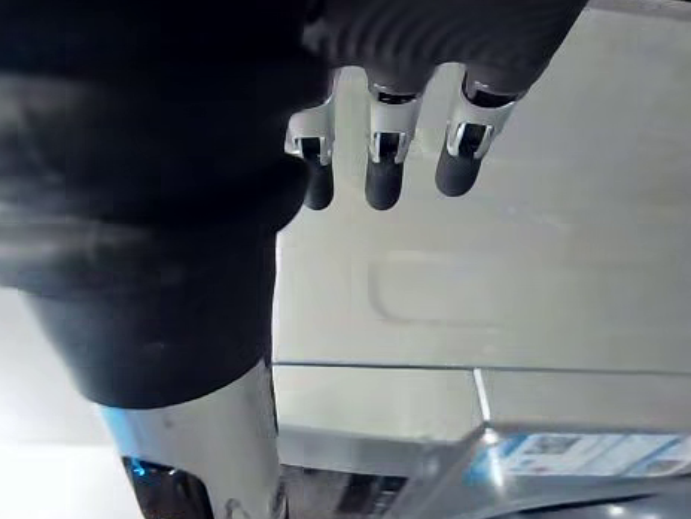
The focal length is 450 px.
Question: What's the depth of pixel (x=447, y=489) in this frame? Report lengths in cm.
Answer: 30.3

